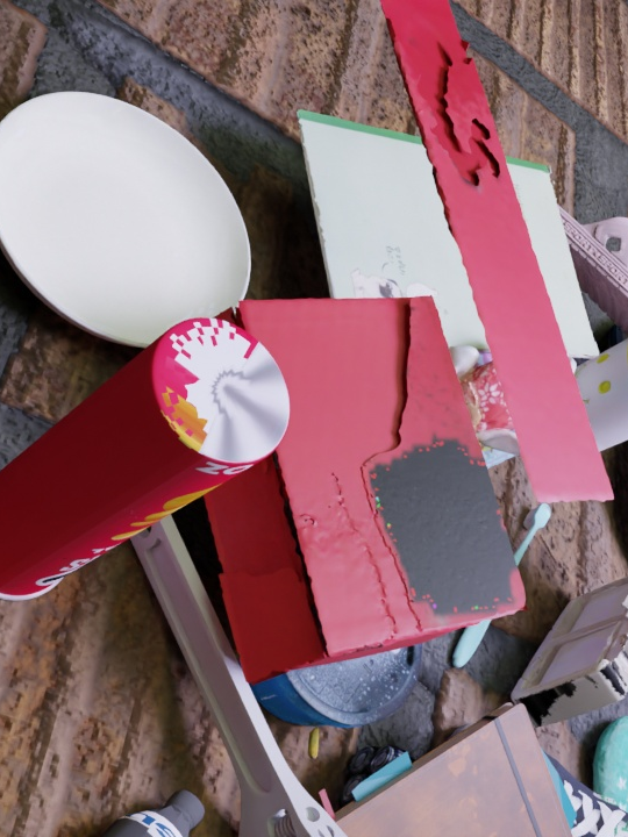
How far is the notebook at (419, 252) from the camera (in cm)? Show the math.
Endpoints: (297, 112), (597, 353)
Actual size ≈ 29.5 cm
Size in the image = √((597 - 297)² + (353 - 112)²) = 385 px
Focal length ≈ 1070 px
Distance from the camera = focal length · actual size / size in the image = 1070 · 29.5 / 385 = 82.0 cm
